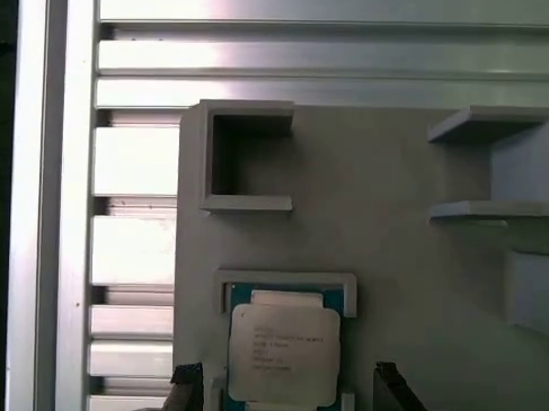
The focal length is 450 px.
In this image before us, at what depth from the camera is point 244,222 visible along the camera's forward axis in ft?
0.63

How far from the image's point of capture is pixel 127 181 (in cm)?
19.9

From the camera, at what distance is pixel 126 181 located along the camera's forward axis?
0.20 m

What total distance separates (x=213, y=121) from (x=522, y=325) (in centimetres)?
15.5

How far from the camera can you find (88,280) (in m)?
0.20

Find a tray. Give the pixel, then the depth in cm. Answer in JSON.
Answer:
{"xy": [421, 291], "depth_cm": 19.2}

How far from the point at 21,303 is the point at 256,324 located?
108 mm

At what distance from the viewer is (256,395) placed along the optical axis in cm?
17.4

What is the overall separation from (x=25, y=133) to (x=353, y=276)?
0.16 meters

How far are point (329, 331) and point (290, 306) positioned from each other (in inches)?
0.71

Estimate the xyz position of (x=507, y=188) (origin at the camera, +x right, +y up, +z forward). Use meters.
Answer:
(0.094, 0.007, 0.182)

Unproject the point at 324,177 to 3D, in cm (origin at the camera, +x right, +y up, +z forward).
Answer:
(2.1, 1.2, 19.4)

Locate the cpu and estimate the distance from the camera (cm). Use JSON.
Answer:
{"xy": [283, 349], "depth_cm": 17.4}

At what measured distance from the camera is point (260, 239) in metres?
0.19

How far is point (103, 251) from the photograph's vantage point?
197 millimetres

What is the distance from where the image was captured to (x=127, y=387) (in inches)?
7.72
